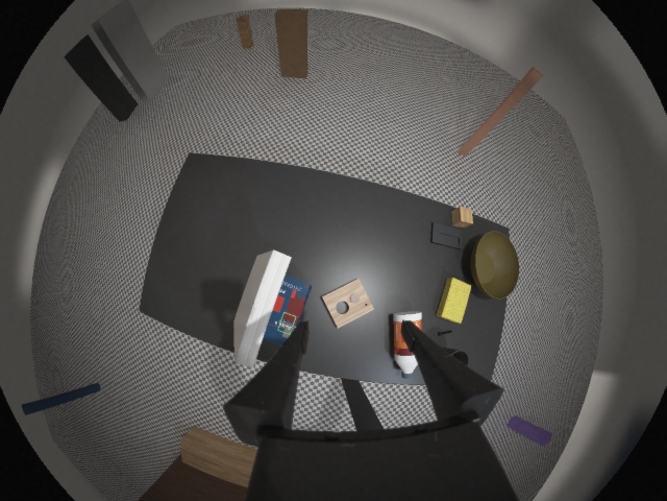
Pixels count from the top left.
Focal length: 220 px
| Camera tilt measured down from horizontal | 78° |
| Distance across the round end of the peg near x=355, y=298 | 0.02 m |
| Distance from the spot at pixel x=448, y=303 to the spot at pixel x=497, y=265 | 0.24 m |
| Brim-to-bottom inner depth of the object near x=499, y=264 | 0.07 m |
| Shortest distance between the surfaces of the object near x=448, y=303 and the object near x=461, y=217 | 0.15 m |
